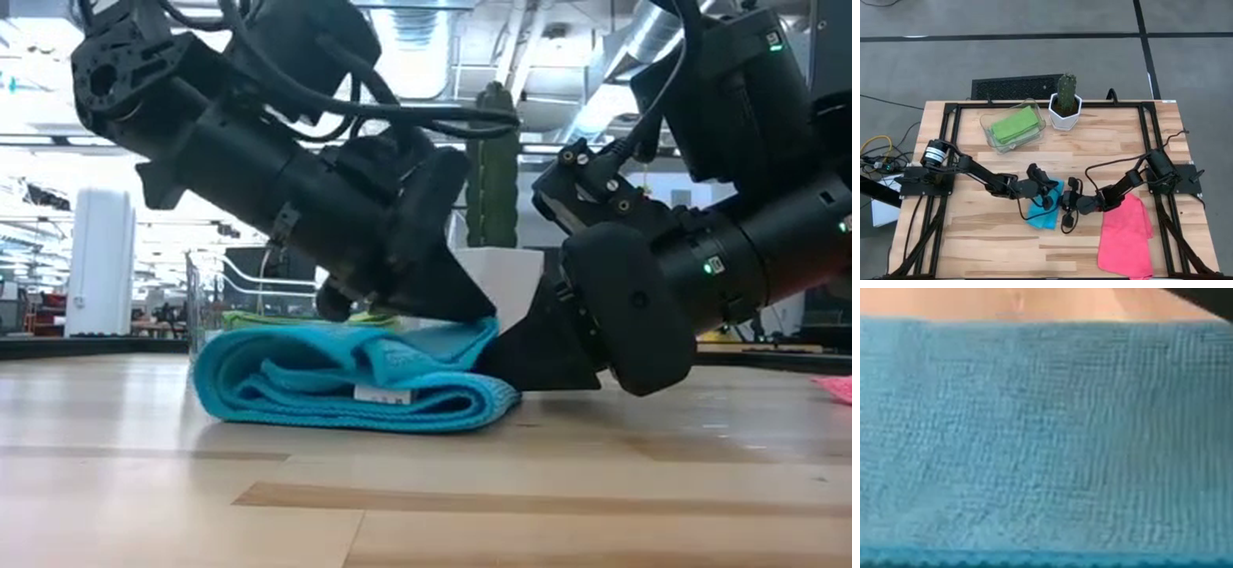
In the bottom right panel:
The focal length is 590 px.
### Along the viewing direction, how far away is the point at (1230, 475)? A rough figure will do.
It's 4 in away.

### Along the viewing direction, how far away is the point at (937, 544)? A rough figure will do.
It's 4 in away.

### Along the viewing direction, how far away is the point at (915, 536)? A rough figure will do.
It's 4 in away.

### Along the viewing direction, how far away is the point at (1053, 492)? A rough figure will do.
It's 4 in away.

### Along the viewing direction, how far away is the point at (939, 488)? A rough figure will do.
It's 4 in away.

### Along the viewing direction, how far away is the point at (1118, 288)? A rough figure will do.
It's 8 in away.

